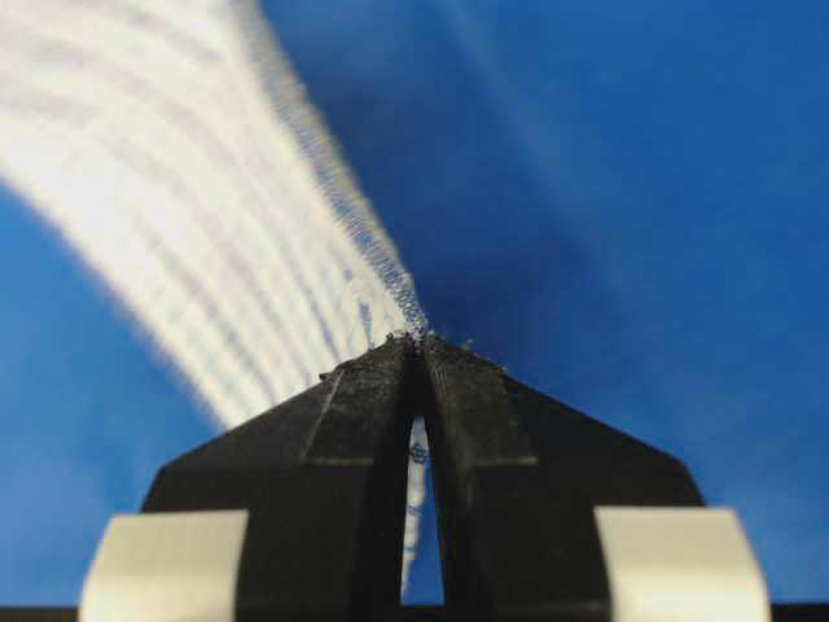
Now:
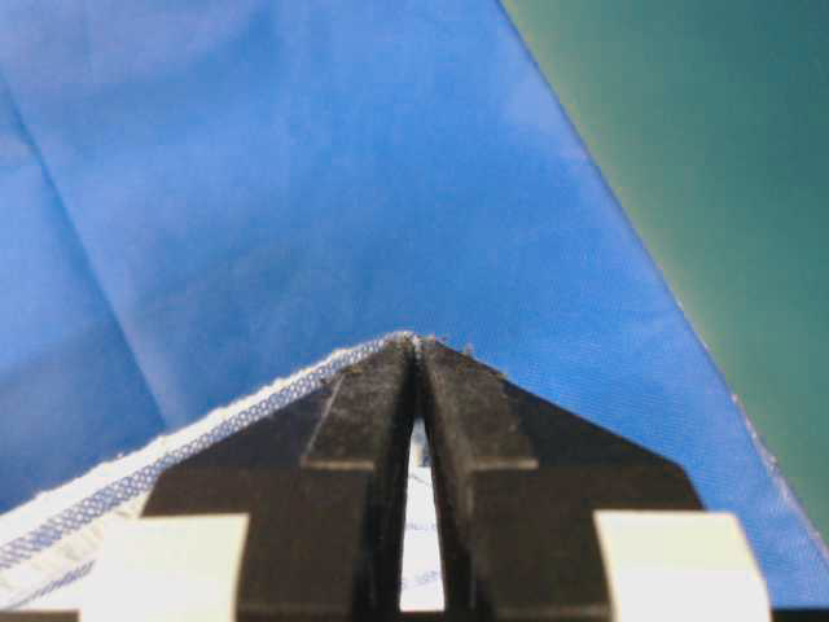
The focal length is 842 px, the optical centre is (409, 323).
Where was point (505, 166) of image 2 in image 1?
out of view
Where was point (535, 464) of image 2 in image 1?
on the gripper
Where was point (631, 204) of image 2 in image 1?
out of view
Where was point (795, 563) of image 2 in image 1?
out of view
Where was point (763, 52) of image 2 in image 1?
out of view
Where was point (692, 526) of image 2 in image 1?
on the gripper
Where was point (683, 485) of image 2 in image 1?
on the gripper
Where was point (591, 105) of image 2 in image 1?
out of view
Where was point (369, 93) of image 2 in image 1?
out of view
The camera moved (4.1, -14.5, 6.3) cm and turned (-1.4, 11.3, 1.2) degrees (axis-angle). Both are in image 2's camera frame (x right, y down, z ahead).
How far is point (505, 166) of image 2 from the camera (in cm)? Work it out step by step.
Same point in image 1: out of view, so can't triangulate
Depth ≈ 30.8 cm
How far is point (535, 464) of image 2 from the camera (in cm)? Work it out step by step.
Same point in image 1: it moves with the camera, so can't triangulate
Depth ≈ 8.7 cm
